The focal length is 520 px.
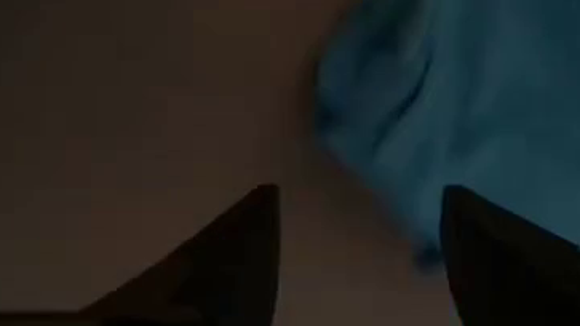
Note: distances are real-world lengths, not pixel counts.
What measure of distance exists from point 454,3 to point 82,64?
0.502 ft

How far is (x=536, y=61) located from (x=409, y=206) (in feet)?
0.273

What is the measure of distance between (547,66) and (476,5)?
4.0 centimetres

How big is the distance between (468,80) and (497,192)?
48 mm

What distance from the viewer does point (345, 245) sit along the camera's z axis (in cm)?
21.9

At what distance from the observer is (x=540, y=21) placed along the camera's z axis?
0.693ft

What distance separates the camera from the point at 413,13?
203mm

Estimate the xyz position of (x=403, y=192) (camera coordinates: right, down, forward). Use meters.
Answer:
(0.047, 0.012, 0.209)

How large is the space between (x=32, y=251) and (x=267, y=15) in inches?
5.18

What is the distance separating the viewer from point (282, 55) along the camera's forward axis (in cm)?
21.1

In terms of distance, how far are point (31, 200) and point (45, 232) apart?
0.014 m

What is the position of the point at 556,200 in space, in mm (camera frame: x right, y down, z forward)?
(114, 16, 214)

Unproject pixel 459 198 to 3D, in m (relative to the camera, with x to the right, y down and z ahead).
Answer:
(0.033, 0.007, 0.099)

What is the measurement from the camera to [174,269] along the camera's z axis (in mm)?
72

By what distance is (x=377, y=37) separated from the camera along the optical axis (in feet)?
0.680

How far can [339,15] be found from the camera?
21.0cm

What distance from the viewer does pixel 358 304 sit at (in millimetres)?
222

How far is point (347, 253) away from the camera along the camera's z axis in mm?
220
